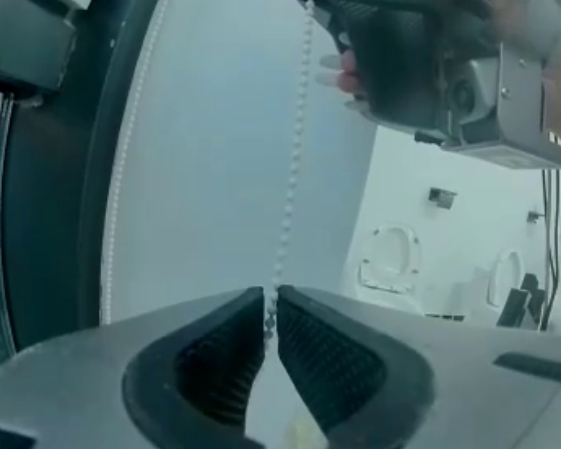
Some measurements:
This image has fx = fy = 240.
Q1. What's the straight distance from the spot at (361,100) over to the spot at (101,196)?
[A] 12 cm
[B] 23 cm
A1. B

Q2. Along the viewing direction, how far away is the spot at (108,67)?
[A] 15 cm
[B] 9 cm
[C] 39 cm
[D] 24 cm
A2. A

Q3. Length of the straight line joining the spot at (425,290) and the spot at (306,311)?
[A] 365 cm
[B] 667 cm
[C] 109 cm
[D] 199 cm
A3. D

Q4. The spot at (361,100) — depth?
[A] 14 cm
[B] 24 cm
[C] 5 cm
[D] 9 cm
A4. A

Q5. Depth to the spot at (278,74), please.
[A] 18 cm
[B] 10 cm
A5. A

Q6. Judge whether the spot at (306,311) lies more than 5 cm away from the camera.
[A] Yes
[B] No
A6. A

